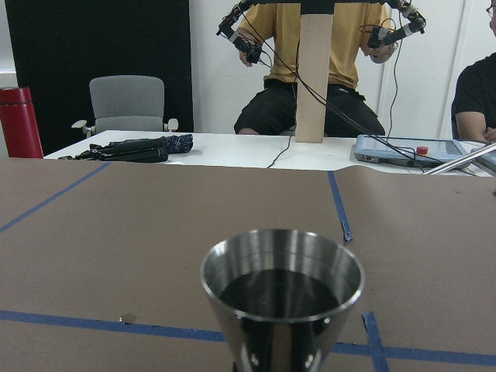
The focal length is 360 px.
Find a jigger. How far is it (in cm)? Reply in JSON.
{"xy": [283, 288], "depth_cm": 22.8}
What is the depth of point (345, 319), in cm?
18.6
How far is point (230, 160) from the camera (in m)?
1.029
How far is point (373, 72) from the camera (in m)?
2.322
